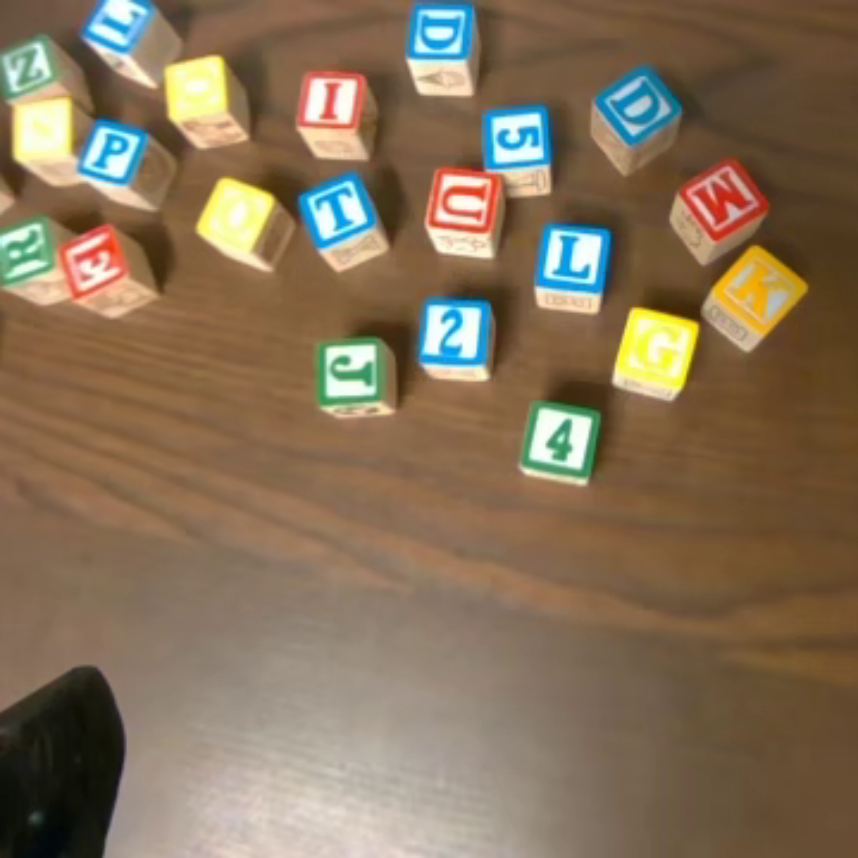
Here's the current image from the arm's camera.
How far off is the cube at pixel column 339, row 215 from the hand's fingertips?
The separation between the fingertips and the cube at pixel column 339, row 215 measures 30.2 cm.
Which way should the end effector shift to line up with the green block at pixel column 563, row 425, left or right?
Compared with the jaws, the green block at pixel column 563, row 425 is off to the right.
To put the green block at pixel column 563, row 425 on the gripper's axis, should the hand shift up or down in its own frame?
In gripper coordinates, the vertical direction toward the green block at pixel column 563, row 425 is down.
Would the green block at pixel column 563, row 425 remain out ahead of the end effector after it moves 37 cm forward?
No
